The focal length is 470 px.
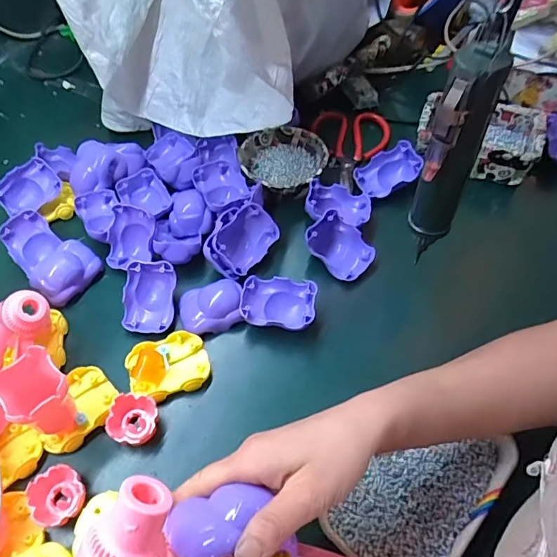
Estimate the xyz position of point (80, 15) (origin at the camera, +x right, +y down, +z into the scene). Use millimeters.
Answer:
(-231, -307, 535)

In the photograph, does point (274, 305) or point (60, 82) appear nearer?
point (274, 305)

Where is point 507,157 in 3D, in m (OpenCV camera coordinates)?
(0.284, -0.152, 0.631)

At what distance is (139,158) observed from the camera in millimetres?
643

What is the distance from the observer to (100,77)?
1.938ft

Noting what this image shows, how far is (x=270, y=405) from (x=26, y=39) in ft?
2.784

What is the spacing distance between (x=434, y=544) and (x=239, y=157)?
1.618 feet

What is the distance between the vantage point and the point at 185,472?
0.445m

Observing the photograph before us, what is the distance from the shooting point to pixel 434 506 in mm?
417

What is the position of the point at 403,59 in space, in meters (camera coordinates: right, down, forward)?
(0.198, -0.353, 0.794)

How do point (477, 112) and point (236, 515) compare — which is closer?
point (236, 515)

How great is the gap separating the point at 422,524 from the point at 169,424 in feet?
0.813

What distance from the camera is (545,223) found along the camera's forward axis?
0.664 m

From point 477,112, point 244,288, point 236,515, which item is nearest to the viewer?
point 236,515

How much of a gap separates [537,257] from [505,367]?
342 millimetres

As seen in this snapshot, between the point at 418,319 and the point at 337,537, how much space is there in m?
0.295

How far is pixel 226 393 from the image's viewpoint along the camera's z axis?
0.491 m

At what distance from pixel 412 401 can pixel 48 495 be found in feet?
1.093

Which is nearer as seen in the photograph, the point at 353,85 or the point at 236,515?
the point at 236,515

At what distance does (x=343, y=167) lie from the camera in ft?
2.209

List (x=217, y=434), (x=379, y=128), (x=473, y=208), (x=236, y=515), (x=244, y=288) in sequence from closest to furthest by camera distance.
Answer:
(x=236, y=515) < (x=217, y=434) < (x=244, y=288) < (x=473, y=208) < (x=379, y=128)

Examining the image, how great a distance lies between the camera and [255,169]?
66.3cm

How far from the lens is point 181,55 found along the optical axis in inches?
24.77
